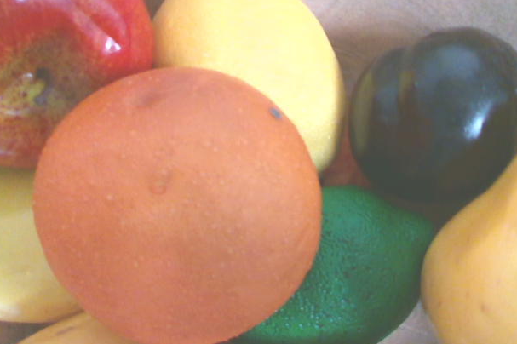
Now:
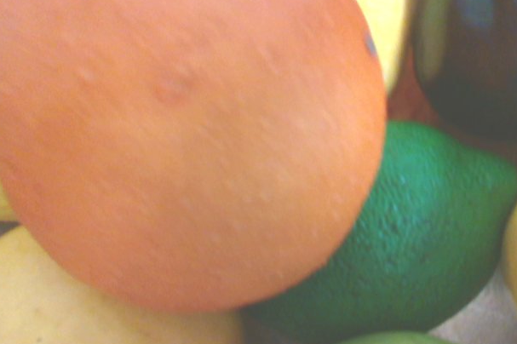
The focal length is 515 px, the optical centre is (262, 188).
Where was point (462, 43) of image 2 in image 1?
[379, 133]
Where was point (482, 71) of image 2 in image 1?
[394, 154]
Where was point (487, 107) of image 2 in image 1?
[400, 179]
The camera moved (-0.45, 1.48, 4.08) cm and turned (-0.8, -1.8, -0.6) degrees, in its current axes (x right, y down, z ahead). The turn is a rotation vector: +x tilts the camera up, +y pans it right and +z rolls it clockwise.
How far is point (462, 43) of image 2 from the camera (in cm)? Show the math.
In image 1: (379, 133)
Lens distortion: small
With the camera's turn undone = (379, 133) rotated by (0.8, 1.8, 0.6) degrees = (397, 127)
Shift in y = 127 - 43 = 84 px
Pixels from centre = 127 - 188 = -61 px
Depth = (focal length * move down - pixels from centre * move ahead) / shift = (515 * 1.48 - (-61) * 4.08) / 84 = (762.2 - (-248.88)) / 84 = 1011.08 / 84 = 12.0 cm
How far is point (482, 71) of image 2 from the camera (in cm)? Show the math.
In image 1: (394, 154)
Lens distortion: small
With the camera's turn undone = (394, 154) rotated by (0.8, 1.8, 0.6) degrees = (412, 148)
Shift in y = 148 - 71 = 77 px
Pixels from centre = 148 - 188 = -40 px
Depth = (focal length * move down - pixels from centre * move ahead) / shift = (515 * 1.48 - (-40) * 4.08) / 77 = (762.2 - (-163.2)) / 77 = 925.4 / 77 = 12.0 cm
